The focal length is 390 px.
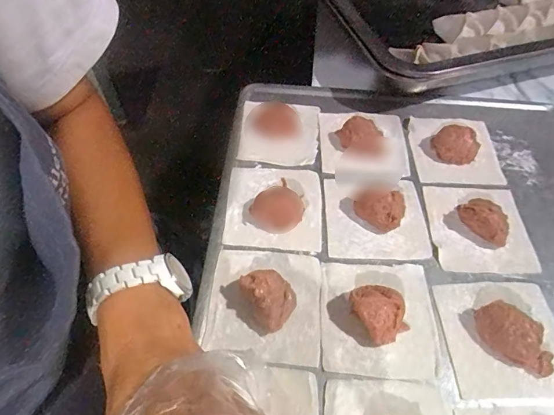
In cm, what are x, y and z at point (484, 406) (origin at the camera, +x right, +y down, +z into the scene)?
(12.9, 12.3, 24.5)

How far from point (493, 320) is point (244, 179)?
0.702 ft

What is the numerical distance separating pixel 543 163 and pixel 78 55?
1.274 ft

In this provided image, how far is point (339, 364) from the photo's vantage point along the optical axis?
10.16 inches

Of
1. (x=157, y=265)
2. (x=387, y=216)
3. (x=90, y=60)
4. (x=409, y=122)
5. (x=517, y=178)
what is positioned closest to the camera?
(x=157, y=265)

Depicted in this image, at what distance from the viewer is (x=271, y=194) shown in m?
0.336

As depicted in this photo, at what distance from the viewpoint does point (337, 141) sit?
370 millimetres

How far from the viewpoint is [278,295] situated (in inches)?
10.42

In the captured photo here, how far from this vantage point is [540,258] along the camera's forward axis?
30.6 cm

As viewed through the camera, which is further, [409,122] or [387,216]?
[409,122]

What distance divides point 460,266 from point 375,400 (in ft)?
0.401

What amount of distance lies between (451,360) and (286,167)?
0.197 metres

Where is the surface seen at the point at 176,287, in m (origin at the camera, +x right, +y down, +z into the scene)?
(-0.060, 0.048, 0.235)

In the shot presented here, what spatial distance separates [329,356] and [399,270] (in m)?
0.085

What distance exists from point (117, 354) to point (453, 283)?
0.757ft

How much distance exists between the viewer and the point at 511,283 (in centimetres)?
29.3

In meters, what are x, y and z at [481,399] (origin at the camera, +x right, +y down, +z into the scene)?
(0.128, 0.120, 0.247)

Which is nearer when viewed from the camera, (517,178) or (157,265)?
(157,265)

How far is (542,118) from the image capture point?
1.288ft

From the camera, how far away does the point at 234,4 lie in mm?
474

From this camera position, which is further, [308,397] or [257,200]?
[257,200]

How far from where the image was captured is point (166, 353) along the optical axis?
0.656 feet

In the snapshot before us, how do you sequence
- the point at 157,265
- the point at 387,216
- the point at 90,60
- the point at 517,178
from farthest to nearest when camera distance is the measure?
the point at 517,178 > the point at 387,216 > the point at 90,60 > the point at 157,265
